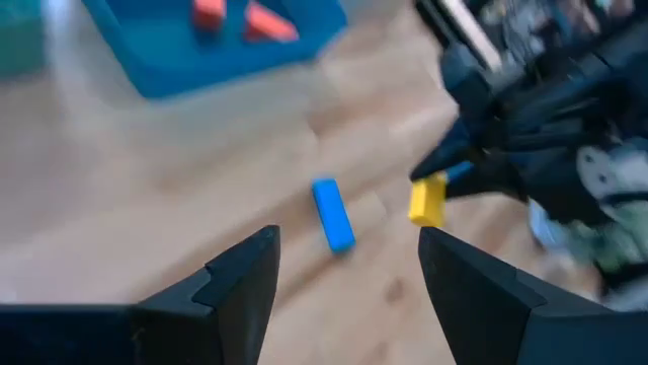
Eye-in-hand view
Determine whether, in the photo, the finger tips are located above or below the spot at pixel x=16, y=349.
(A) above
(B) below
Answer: A
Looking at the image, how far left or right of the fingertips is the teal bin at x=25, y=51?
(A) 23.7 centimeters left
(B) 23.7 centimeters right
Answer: A
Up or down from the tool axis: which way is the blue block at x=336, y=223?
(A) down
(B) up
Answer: A
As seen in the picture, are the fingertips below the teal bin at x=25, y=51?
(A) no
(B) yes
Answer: B
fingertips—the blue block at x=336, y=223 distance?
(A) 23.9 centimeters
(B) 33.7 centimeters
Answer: A
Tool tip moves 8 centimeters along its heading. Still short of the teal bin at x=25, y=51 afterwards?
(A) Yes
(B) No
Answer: A
